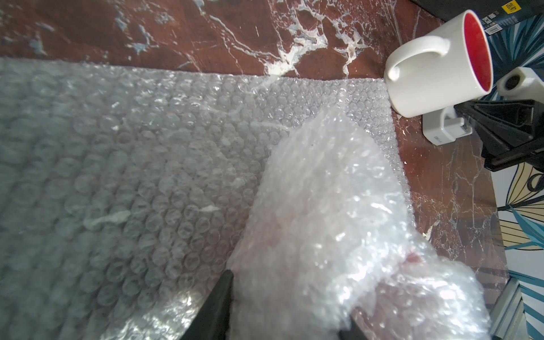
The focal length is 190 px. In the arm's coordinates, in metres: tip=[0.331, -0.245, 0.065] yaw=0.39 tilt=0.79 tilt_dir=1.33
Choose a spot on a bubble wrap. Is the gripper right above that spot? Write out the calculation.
Bubble wrap: at (135, 152)
Going straight down, the gripper lands at: (236, 252)
Error right in the picture ≈ -0.066 m
Error up in the picture ≈ 0.062 m
Picture right, in the arm's axes = (cos(yaw), sin(yaw)) = (cos(0.39), sin(0.39)) = (0.925, 0.380)
Picture up, in the arm's axes = (-sin(yaw), cos(yaw)) = (-0.380, 0.925)
Move = error right · picture right + error up · picture up = -0.066 · (0.925, 0.380) + 0.062 · (-0.380, 0.925) = (-0.085, 0.032) m
Goal = tip + move = (0.331, -0.245) + (-0.085, 0.032) = (0.246, -0.213) m
Distance to move = √((-0.085)² + 0.032²) = 0.091 m
Lined up (within 0.02 m)? 0.091 ≥ 0.02, so no
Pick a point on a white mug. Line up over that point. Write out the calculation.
White mug: at (439, 70)
Going straight down, the gripper lands at: (236, 252)
Error right in the picture ≈ 0.195 m
Error up in the picture ≈ 0.161 m
Picture right, in the arm's axes = (cos(yaw), sin(yaw)) = (cos(0.39), sin(0.39)) = (0.925, 0.380)
Picture up, in the arm's axes = (-sin(yaw), cos(yaw)) = (-0.380, 0.925)
Move = error right · picture right + error up · picture up = 0.195 · (0.925, 0.380) + 0.161 · (-0.380, 0.925) = (0.119, 0.223) m
Goal = tip + move = (0.331, -0.245) + (0.119, 0.223) = (0.450, -0.022) m
Distance to move = √(0.119² + 0.223²) = 0.253 m
Lined up before the move (within 0.02 m)? 0.253 ≥ 0.02, so no
